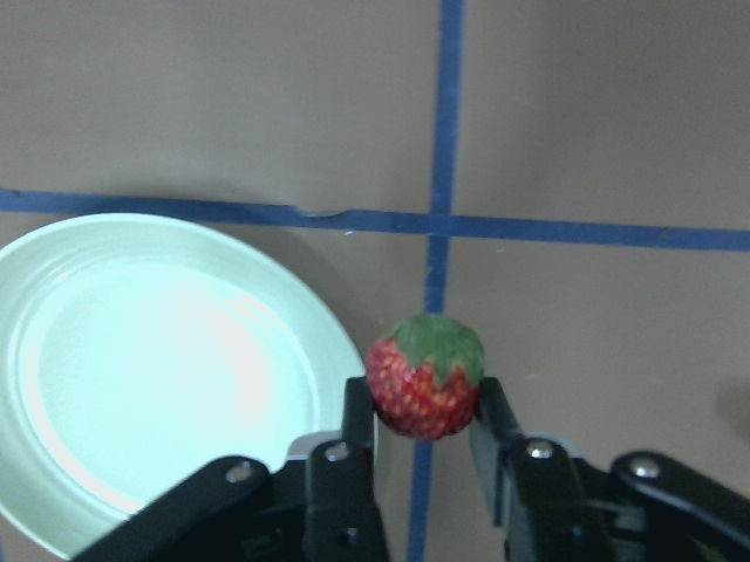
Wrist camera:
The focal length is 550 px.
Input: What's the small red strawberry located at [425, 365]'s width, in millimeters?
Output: 31 millimeters
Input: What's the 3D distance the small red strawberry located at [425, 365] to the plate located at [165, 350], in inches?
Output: 6.4 inches
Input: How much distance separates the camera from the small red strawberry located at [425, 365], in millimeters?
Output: 142 millimeters
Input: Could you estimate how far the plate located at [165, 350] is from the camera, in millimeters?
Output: 258 millimeters
